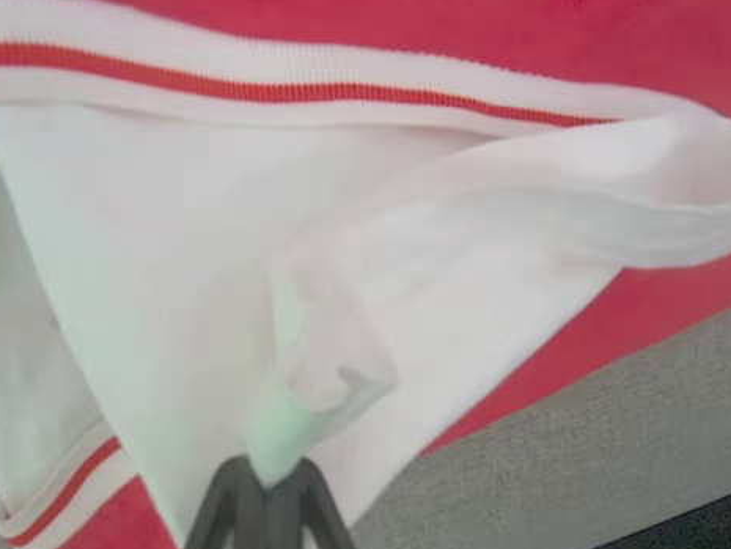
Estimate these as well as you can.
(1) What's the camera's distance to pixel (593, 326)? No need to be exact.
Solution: roughly 22 centimeters
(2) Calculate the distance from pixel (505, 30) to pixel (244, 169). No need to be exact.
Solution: roughly 7 centimeters
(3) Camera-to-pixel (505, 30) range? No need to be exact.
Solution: roughly 18 centimeters
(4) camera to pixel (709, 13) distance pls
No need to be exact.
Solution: roughly 20 centimeters
